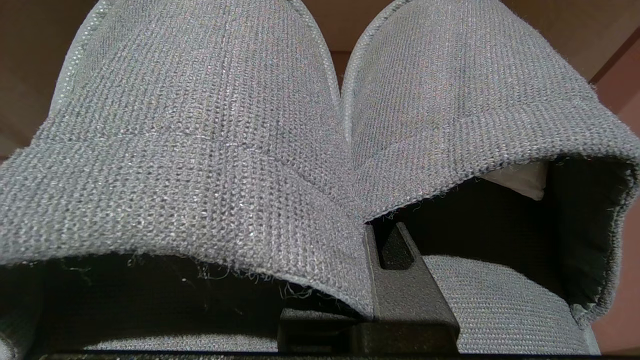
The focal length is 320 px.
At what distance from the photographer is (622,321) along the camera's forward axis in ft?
1.859

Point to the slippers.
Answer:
[309, 125]
